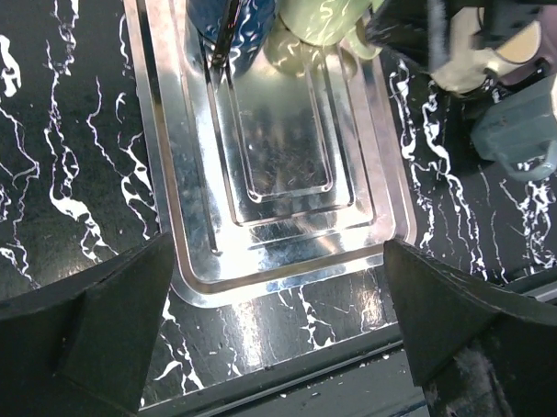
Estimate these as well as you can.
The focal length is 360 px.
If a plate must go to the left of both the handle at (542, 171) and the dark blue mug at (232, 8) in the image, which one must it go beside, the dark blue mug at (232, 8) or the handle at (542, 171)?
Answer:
the dark blue mug
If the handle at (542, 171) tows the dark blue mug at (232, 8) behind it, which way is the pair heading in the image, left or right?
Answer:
right
